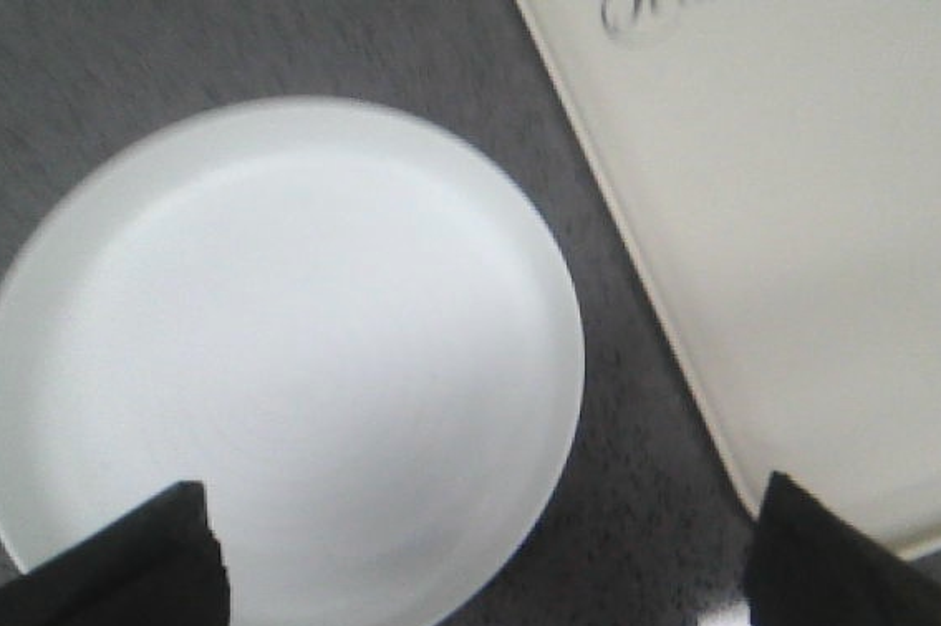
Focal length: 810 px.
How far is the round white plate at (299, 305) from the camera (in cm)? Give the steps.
Physical span ~ 18.4 cm
Opposite edges: (31, 238), (536, 517)
Span in the image = sqrt((536 - 31)**2 + (517 - 238)**2) = 577 px
Depth = focal length * physical span / span in the image = 810 * 18.4 / 577 = 25.8 cm
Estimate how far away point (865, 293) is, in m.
0.254
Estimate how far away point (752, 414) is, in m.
0.248
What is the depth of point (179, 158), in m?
0.273
